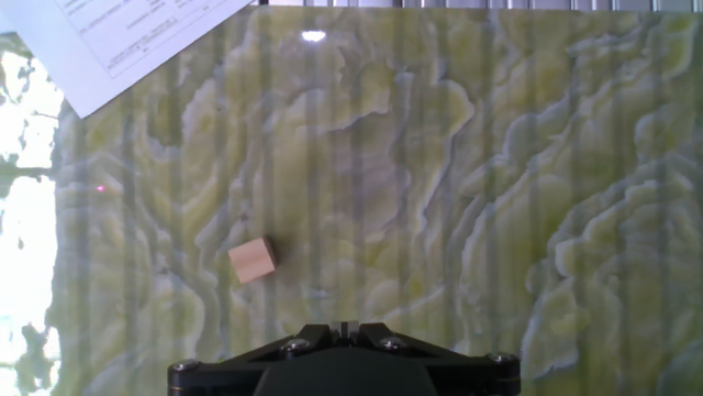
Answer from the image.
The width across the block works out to 33 mm.
